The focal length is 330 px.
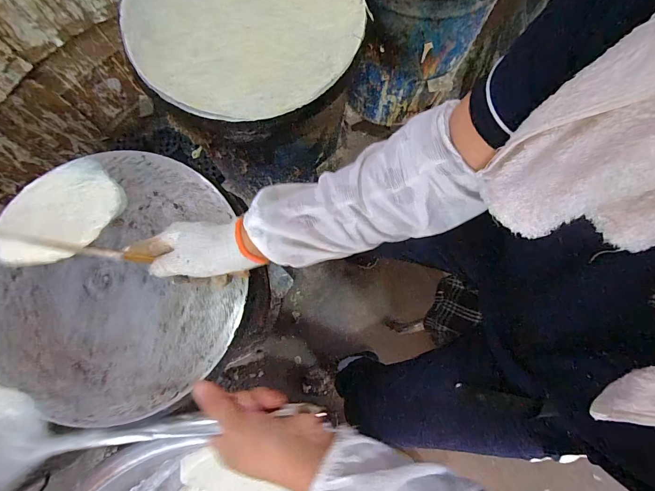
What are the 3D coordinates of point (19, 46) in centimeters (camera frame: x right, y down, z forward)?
(-74.3, -48.0, 81.7)

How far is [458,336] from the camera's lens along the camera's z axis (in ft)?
1.978

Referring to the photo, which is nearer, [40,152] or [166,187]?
[166,187]

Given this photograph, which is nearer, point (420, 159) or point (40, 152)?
point (420, 159)

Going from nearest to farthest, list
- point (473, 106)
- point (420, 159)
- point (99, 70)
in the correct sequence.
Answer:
point (473, 106)
point (420, 159)
point (99, 70)

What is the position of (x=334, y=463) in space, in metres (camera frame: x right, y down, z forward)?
(0.006, 0.177, 0.265)

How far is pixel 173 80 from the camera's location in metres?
0.521

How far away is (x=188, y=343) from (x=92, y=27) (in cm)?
93.8

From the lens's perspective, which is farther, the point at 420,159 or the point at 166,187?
the point at 166,187

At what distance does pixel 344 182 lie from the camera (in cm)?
35.4

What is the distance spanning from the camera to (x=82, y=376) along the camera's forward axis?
0.451 m

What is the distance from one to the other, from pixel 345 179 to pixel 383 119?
0.781m

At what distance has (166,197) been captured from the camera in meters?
0.504

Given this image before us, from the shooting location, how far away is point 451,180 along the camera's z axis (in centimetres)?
31.0

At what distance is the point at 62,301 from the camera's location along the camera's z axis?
1.540ft

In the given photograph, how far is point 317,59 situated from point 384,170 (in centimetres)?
30.0

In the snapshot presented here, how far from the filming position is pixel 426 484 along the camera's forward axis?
0.905 feet

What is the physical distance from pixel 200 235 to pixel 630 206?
369mm

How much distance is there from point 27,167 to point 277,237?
1083mm

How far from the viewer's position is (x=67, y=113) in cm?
103.2

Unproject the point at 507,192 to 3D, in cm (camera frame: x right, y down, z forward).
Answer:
(12.5, -3.7, 23.1)

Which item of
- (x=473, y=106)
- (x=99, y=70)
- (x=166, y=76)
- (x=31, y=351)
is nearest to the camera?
(x=473, y=106)

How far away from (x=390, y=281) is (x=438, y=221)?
82.2 cm
